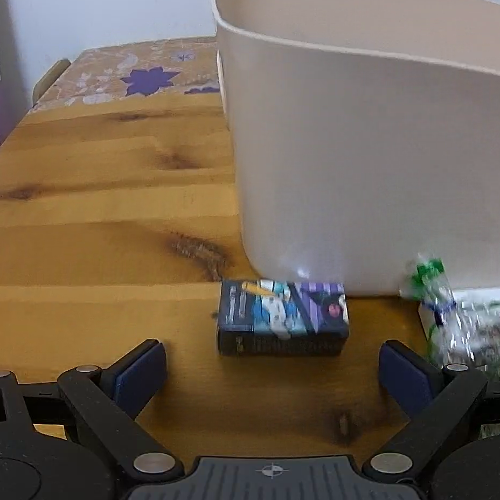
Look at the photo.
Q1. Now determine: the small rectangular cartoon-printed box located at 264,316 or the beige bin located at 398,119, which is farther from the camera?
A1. small rectangular cartoon-printed box

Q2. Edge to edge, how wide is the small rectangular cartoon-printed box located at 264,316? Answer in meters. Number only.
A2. 0.030

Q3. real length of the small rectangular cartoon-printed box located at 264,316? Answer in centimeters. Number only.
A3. 5.0

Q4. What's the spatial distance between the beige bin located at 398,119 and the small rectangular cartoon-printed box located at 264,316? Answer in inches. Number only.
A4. 3.4

